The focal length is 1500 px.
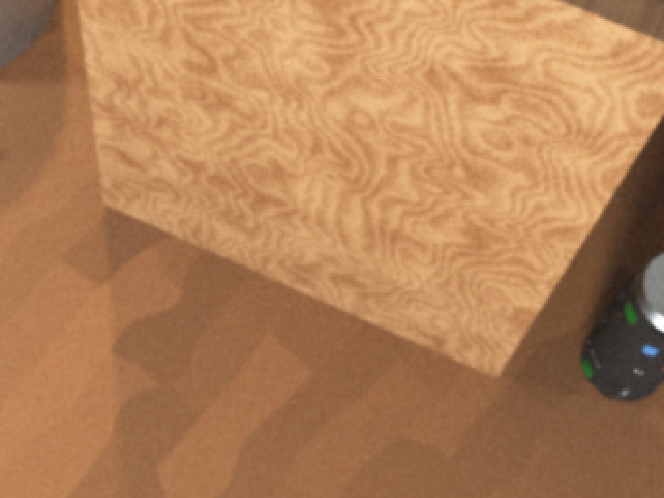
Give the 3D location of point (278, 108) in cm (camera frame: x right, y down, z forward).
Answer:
(-2.7, -7.1, 75.0)

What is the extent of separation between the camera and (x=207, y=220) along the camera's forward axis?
91.9 centimetres

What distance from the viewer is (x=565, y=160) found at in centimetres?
67.9

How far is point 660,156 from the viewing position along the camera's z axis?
40.10 inches

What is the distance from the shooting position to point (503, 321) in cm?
86.6

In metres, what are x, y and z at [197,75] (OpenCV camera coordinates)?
(-0.068, -0.088, 0.755)

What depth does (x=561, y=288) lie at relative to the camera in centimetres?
97.6

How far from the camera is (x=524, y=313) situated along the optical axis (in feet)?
2.77

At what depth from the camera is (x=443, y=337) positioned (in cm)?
92.7

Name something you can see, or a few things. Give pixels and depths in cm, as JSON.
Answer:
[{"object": "can", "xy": [654, 323], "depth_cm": 83.1}]

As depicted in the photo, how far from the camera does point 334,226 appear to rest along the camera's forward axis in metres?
0.85
